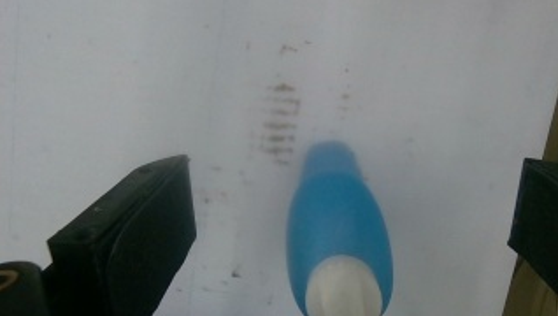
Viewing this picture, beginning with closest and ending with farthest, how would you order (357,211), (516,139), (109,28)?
1. (357,211)
2. (516,139)
3. (109,28)

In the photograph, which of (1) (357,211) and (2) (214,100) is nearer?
(1) (357,211)

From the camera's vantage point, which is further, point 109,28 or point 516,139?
point 109,28

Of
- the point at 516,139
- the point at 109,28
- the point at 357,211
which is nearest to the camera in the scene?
the point at 357,211

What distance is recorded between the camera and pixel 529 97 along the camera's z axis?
0.310 metres

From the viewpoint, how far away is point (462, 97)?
0.317 metres

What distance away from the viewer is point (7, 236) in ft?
1.268

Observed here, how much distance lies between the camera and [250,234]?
0.359 m

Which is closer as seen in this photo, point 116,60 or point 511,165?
point 511,165

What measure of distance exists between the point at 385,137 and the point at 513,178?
12.2 centimetres

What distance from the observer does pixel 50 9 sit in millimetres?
345

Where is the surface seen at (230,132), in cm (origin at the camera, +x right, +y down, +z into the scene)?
(-4.2, -2.3, 34.5)

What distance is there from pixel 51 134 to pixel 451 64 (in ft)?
1.196

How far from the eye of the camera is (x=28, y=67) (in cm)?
35.6

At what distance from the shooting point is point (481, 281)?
34.2cm

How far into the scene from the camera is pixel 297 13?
1.055 feet

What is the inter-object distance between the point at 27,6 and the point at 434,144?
37.8cm

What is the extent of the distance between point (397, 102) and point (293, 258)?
19.0 cm

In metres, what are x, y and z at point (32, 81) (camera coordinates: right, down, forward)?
(-0.221, -0.069, 0.358)

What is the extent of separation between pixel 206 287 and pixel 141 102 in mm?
182

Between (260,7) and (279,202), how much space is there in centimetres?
17.3

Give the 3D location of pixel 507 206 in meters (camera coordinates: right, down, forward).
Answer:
(0.208, 0.044, 0.328)

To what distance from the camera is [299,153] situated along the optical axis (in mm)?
341
